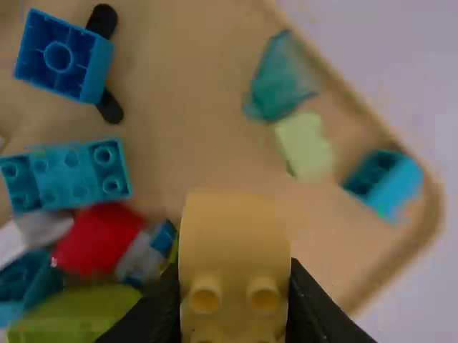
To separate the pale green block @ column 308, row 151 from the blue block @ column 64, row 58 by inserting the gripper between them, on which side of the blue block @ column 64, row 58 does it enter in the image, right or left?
Right.
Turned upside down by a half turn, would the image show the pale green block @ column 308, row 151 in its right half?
No.
